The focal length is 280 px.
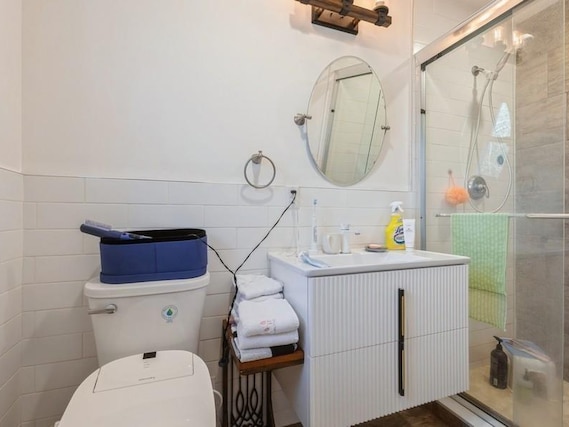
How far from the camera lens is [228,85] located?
4.07ft

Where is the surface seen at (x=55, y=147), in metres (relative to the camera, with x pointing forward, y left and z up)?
(1.04, 0.83, 0.24)

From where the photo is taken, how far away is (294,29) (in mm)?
1353

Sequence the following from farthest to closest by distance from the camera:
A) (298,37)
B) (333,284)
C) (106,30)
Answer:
(298,37) > (106,30) > (333,284)

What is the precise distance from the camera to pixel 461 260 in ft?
3.67

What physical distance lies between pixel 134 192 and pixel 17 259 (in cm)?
42

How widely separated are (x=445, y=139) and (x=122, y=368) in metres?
1.81

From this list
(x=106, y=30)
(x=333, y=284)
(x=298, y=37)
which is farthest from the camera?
(x=298, y=37)

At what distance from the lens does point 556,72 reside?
1219mm

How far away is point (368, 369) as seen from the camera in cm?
97

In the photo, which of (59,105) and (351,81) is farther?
(351,81)

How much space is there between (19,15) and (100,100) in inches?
13.8

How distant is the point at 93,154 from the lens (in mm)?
1074

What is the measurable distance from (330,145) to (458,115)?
0.81m

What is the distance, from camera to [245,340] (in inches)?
35.4

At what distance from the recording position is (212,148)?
47.9 inches

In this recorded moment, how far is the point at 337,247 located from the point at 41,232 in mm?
1155

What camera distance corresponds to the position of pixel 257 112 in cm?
128

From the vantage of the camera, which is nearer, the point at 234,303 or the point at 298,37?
the point at 234,303

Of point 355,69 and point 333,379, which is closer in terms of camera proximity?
point 333,379

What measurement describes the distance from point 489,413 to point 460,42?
71.1 inches

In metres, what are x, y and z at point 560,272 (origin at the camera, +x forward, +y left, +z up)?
(1.21, -1.19, -0.25)

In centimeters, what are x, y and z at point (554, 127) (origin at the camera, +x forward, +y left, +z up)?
(120, -115, 37)
